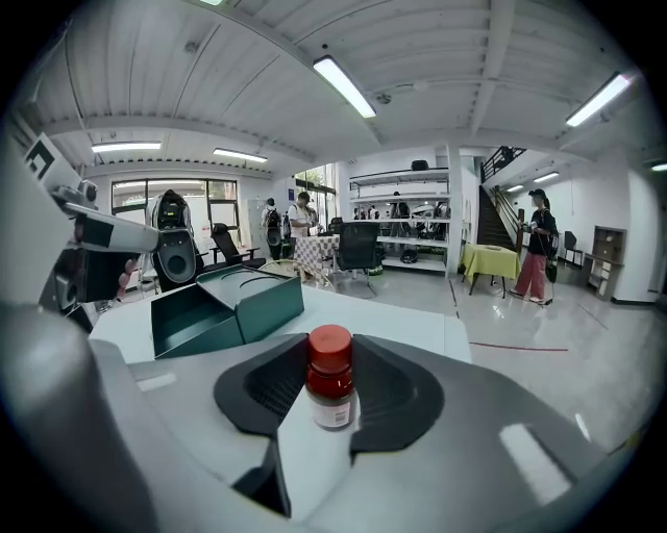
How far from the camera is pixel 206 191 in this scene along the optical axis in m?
3.508

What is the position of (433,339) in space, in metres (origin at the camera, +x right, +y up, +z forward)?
(0.168, -0.131, 0.220)

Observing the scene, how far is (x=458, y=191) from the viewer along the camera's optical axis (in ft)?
7.692

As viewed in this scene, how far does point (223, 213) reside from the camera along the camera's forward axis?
402.1 centimetres

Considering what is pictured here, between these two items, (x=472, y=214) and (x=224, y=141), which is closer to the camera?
(x=224, y=141)

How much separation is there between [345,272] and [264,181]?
13.295ft

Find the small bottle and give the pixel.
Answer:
(331,396)

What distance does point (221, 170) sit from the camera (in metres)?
3.518

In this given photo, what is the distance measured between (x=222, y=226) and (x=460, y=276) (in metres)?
4.163

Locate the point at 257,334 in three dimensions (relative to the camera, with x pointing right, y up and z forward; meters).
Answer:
(-0.129, -0.128, 0.245)

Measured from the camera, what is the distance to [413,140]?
2590mm

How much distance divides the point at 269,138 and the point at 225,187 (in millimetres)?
2225

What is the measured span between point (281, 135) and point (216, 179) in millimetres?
2505

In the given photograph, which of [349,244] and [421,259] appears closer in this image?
[349,244]

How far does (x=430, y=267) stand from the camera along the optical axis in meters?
2.676

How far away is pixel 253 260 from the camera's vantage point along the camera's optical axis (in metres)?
2.320

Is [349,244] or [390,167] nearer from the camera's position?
[349,244]

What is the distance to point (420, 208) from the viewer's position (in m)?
2.524
